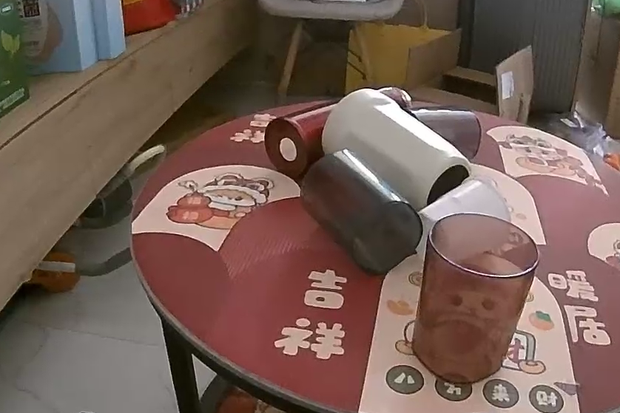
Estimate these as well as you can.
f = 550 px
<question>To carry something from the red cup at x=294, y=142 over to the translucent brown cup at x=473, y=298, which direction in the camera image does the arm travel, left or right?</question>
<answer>right</answer>
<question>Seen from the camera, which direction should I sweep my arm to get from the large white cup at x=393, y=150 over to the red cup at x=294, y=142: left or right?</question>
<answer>left</answer>
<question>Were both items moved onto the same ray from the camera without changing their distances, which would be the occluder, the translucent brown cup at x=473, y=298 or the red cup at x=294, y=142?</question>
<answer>the translucent brown cup</answer>
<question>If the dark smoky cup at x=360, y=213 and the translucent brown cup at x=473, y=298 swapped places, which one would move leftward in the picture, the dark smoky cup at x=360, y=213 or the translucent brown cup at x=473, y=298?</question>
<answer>the translucent brown cup</answer>
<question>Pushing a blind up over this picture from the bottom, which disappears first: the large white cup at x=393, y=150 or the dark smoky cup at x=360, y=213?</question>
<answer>the dark smoky cup</answer>
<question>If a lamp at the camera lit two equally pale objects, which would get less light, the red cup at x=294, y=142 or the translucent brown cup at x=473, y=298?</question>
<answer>the red cup</answer>
